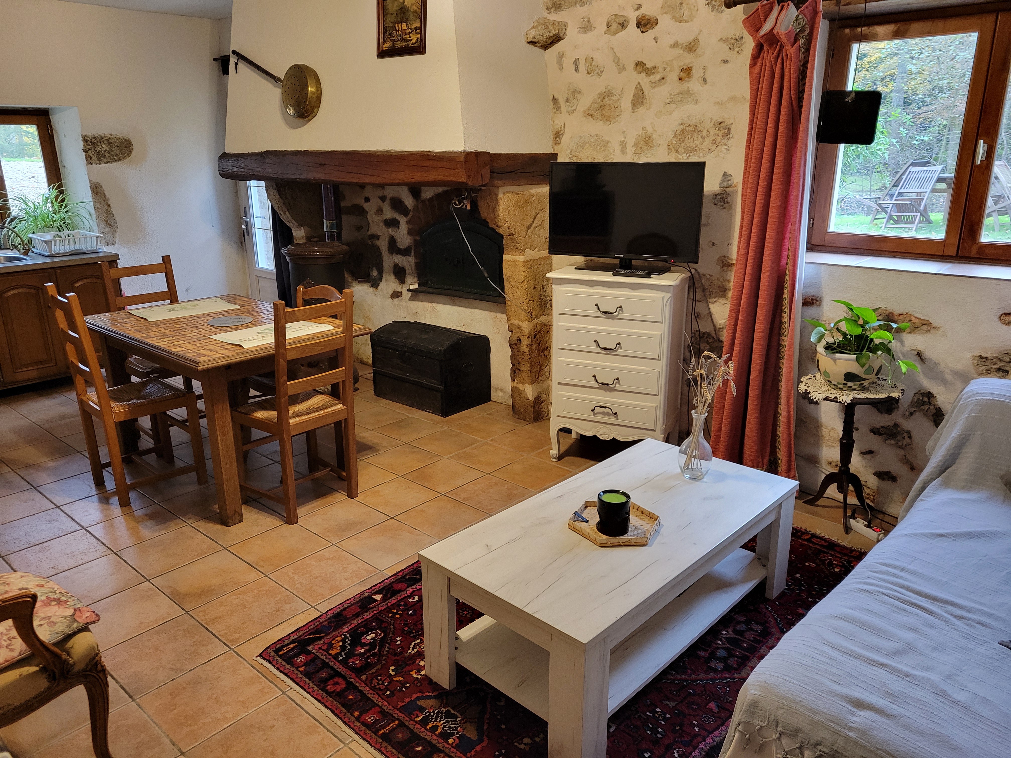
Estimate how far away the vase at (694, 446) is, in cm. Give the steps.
Edge pixels: (705, 413), (685, 478)
Actual span ~ 23.7 cm
Span in the image = sqrt((705 - 685)**2 + (478 - 413)**2) = 68 px
Focal length ~ 760 px
Depth = focal length * actual span / span in the image = 760 * 23.7 / 68 = 264.9 cm
